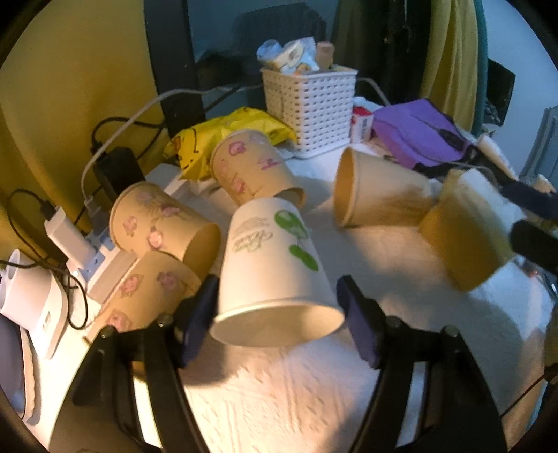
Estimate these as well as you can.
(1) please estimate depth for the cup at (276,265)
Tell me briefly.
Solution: The cup at (276,265) has a depth from the camera of 98 mm.
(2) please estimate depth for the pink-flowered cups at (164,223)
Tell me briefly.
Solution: The pink-flowered cups at (164,223) has a depth from the camera of 140 mm.
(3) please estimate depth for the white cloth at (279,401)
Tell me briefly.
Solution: The white cloth at (279,401) has a depth from the camera of 107 mm.
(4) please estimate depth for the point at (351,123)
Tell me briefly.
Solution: The point at (351,123) has a depth from the camera of 268 mm.
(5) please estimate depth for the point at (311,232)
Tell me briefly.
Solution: The point at (311,232) has a depth from the camera of 195 mm.
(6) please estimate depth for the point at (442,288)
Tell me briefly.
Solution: The point at (442,288) has a depth from the camera of 145 mm.
